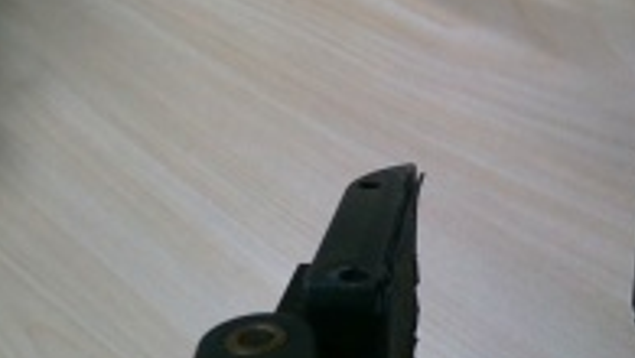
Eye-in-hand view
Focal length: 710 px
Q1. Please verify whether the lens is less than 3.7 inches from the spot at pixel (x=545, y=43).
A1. no

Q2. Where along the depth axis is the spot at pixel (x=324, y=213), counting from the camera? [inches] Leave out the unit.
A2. 8.4

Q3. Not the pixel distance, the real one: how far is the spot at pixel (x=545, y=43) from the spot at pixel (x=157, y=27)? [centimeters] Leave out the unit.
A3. 14.3

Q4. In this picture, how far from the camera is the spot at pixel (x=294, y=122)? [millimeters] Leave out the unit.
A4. 224

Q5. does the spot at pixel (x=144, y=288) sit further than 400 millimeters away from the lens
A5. no

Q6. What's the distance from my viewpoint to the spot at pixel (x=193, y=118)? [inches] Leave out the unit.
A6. 9.8

